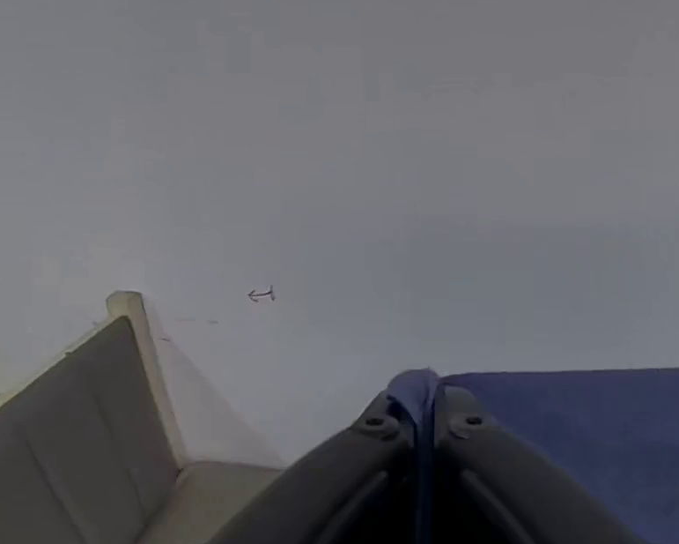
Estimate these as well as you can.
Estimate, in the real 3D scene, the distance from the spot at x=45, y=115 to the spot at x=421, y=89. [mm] 715 mm
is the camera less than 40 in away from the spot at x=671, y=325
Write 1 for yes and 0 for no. 1
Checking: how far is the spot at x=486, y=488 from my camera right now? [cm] 7.4 cm
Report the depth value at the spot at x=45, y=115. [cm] 84.3 cm
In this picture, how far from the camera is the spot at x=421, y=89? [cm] 65.8 cm
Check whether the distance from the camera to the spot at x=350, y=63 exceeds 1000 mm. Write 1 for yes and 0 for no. 0
